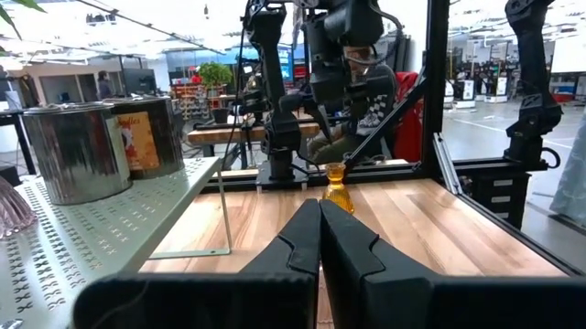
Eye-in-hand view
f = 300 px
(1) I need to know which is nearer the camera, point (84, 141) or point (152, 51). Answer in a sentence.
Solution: Point (84, 141) and point (152, 51) differ in depth, and the closer of them is point (84, 141).
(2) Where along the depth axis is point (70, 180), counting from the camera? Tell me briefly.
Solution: From the lens, point (70, 180) is about 28.3 centimetres away.
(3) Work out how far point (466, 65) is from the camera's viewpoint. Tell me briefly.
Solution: The camera's distance to point (466, 65) comes out to 422.7 centimetres.
